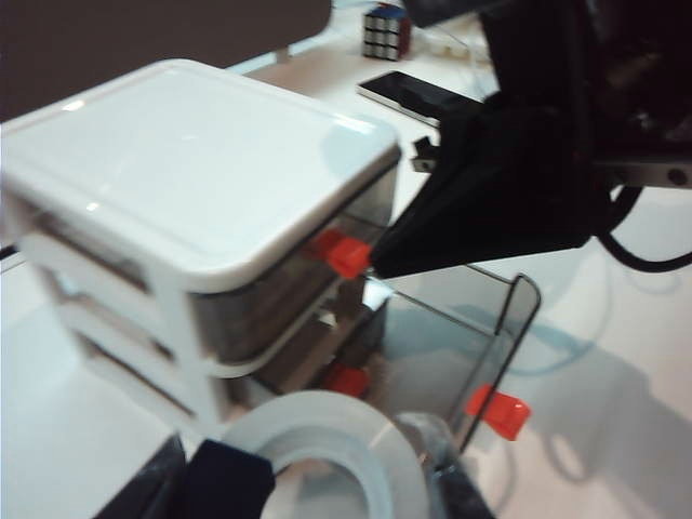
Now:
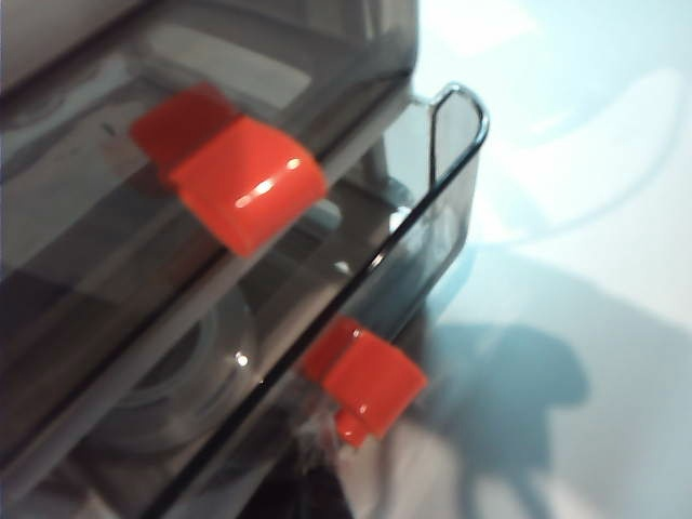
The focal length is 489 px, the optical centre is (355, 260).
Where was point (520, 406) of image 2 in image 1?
[422, 392]
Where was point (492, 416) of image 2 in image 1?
[407, 398]
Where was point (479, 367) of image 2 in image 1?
[400, 374]
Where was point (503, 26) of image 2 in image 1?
[408, 186]
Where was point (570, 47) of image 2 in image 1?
hidden
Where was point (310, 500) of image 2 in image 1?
on the gripper
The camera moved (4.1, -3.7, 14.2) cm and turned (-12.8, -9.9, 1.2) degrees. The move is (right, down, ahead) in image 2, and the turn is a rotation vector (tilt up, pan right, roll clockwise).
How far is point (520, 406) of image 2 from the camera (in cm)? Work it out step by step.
Same point in image 1: (422, 392)
Lens distortion: small
With the camera's turn undone = (422, 392) rotated by (12.8, 9.9, -1.2) degrees = (509, 280)
Parallax in y = 280 - 406 = -126 px
Pixels from centre = 280 - 260 = 20 px
Depth = (focal length * move down - pixels from centre * move ahead) / parallax = (489 * (-3.7) - 20 * 14.2) / (-126) = (-1809.3 - 284) / (-126) = -2093.3 / (-126) = 16.6 cm
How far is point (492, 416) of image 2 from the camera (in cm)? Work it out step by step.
Same point in image 1: (407, 398)
Lens distortion: small
With the camera's turn undone = (407, 398) rotated by (12.8, 9.9, -1.2) degrees = (493, 286)
Parallax in y = 286 - 416 = -130 px
Pixels from centre = 286 - 260 = 26 px
Depth = (focal length * move down - pixels from centre * move ahead) / parallax = (489 * (-3.7) - 26 * 14.2) / (-130) = (-1809.3 - 369.2) / (-130) = -2178.5 / (-130) = 16.8 cm
